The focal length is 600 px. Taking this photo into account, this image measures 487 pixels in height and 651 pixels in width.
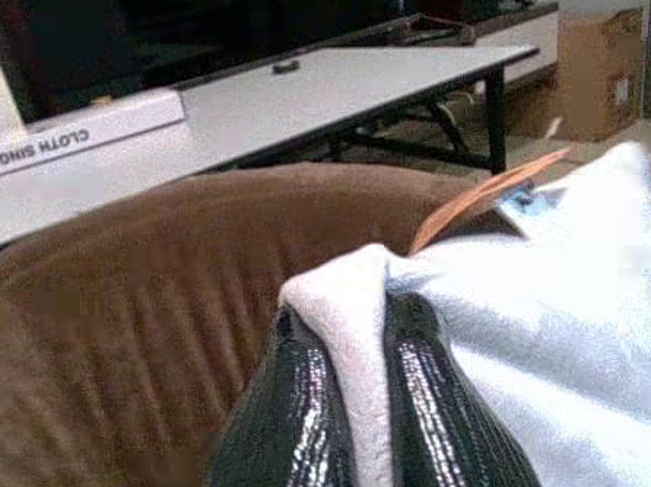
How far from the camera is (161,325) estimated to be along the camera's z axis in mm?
634

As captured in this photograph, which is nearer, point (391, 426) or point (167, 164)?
point (391, 426)

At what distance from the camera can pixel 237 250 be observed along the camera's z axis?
658 millimetres

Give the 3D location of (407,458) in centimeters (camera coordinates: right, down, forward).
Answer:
(0.9, 2.3, 6.4)

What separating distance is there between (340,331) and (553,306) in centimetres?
6.3

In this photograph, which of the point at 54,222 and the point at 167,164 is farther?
the point at 167,164

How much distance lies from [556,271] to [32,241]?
644mm

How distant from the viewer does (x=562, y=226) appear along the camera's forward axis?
0.170m

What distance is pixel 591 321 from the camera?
12.6 centimetres

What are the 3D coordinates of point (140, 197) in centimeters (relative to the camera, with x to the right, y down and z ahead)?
(-22.1, -5.4, 70.6)

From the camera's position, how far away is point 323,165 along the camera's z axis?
0.732m

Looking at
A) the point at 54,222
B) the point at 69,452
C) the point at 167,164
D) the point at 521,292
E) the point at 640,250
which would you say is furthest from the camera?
the point at 167,164

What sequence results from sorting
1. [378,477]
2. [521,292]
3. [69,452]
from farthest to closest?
[69,452] > [521,292] > [378,477]

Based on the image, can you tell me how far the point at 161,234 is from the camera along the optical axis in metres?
0.659

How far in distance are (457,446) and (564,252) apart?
0.345 ft

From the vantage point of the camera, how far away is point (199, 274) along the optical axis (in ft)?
2.130

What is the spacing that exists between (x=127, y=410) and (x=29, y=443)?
0.323ft

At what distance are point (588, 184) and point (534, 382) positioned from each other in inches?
4.18

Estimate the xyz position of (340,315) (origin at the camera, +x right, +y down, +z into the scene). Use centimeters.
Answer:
(0.2, 1.0, 7.9)

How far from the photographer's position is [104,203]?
76.0cm

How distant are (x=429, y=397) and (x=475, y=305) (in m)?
0.046

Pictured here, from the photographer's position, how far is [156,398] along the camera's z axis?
2.053ft

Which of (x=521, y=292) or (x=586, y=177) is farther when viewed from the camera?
(x=586, y=177)
